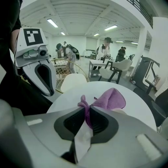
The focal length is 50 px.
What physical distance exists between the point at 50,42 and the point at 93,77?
227.63 inches

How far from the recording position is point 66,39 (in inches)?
158.17

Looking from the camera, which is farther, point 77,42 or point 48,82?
point 77,42

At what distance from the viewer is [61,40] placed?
389.2 cm

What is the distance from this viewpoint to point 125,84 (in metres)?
1.39

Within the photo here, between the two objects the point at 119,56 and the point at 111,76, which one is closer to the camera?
the point at 111,76

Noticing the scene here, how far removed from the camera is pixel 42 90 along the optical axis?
106 millimetres

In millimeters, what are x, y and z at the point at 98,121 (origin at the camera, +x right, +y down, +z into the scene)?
(25, 65, 73)

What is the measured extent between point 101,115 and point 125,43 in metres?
5.69

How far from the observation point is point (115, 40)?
10.774ft

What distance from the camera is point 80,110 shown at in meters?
0.09

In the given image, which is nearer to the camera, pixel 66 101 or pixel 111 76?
pixel 66 101

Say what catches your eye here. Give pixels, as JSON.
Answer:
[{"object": "purple cloth", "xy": [111, 97]}]

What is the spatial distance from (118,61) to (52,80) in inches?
129.97

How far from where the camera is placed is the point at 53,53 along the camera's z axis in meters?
4.47

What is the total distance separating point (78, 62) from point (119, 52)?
3.03m

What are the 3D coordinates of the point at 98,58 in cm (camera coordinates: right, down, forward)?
(50.9, -86.7, 155.6)

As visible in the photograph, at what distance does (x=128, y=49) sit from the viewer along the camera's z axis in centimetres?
266.3
